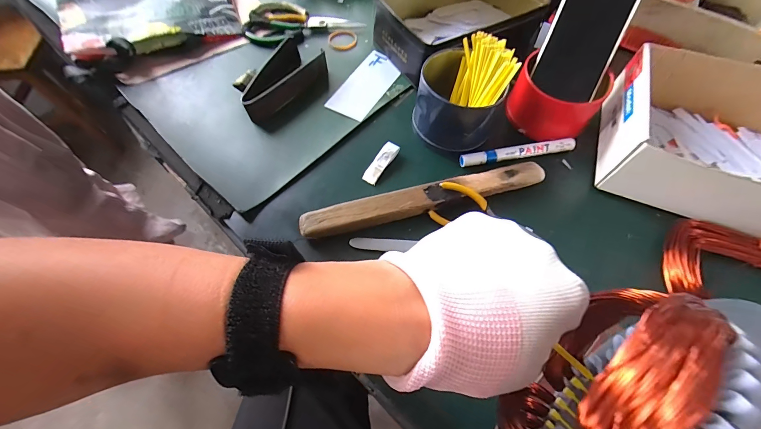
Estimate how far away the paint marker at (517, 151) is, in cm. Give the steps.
Opposite edges: (459, 161), (576, 143)
Actual size parallel to the image plane ~ 14.4 cm
Apparent size = sqrt((576 - 459)**2 + (161 - 143)**2) = 118 px
Focal length ~ 330 px
Depth = focal length * actual size / apparent size = 330 * 14.4 / 118 = 40.3 cm
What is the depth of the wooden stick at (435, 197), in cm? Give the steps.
Opposite edges: (298, 228), (544, 171)
Actual size parallel to the image plane ~ 28.1 cm
Apparent size = sqrt((544 - 298)**2 + (228 - 171)**2) = 253 px
Depth = focal length * actual size / apparent size = 330 * 28.1 / 253 = 36.7 cm
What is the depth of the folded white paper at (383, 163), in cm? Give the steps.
Opposite edges: (395, 144), (367, 183)
Actual size parallel to the image plane ~ 5.8 cm
Apparent size = sqrt((395 - 367)**2 + (183 - 144)**2) = 48 px
Depth = focal length * actual size / apparent size = 330 * 5.8 / 48 = 39.9 cm
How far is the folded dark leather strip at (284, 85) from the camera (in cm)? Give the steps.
Opposite edges: (244, 109), (322, 49)
Actual size parallel to the image plane ~ 13.4 cm
Apparent size = sqrt((322 - 244)**2 + (109 - 49)**2) = 98 px
Depth = focal length * actual size / apparent size = 330 * 13.4 / 98 = 45.1 cm
